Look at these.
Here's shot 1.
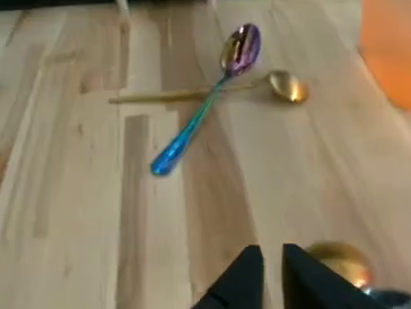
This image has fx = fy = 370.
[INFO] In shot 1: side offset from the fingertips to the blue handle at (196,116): left: 4.5 centimetres
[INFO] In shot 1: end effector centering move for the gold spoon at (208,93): left: 3.7 centimetres, then up: 2.7 centimetres
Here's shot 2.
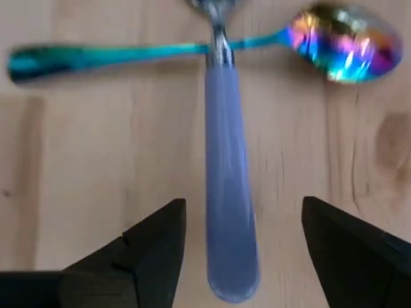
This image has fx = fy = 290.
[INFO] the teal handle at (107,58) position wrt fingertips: left: 5.9 centimetres, then up: 5.3 centimetres, then forward: 3.7 centimetres
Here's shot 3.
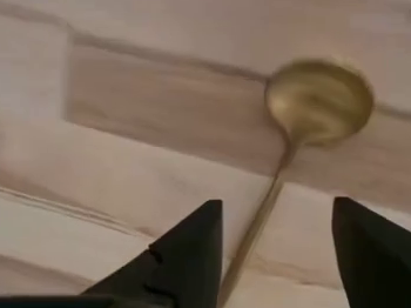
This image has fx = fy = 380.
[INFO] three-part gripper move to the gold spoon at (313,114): right: 1.7 centimetres, then up: 1.5 centimetres, then forward: 5.2 centimetres
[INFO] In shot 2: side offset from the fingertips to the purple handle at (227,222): left: 0.7 centimetres
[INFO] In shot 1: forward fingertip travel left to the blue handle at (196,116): 21.9 centimetres
